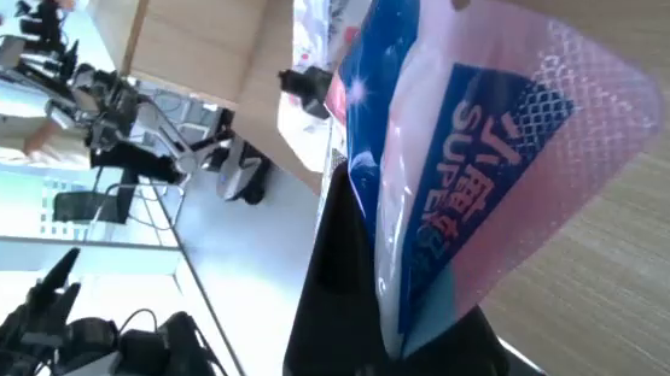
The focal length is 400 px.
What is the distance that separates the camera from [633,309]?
12.31 inches

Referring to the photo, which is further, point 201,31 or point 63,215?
point 63,215

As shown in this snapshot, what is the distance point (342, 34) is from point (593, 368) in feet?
1.751

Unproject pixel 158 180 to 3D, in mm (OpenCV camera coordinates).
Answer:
(-1462, -65, 3253)

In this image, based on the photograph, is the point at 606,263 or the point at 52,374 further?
the point at 52,374

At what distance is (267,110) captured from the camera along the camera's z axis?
2.764 feet

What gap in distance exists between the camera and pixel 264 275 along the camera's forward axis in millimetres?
2140

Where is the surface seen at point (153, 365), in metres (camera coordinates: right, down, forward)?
(-0.288, 0.283, 0.615)

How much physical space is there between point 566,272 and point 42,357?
2.135 feet

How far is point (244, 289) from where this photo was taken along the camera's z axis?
226.6 cm

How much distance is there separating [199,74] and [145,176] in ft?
8.436

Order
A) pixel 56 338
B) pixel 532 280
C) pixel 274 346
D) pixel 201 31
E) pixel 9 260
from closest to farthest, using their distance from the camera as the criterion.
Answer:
1. pixel 532 280
2. pixel 56 338
3. pixel 201 31
4. pixel 274 346
5. pixel 9 260

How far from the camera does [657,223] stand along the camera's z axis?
311 mm

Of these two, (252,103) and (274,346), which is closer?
(252,103)

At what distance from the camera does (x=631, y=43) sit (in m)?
0.346

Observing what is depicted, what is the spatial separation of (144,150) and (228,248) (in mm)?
1223

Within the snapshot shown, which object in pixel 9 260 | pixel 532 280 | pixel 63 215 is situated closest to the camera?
pixel 532 280

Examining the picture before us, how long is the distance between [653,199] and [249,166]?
193.4 centimetres

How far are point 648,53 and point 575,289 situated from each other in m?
0.211

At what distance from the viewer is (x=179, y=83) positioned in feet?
2.975

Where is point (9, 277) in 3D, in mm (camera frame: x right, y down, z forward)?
(-2087, 577, 2471)

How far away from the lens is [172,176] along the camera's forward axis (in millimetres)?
3237

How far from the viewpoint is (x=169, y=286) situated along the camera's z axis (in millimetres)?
2994
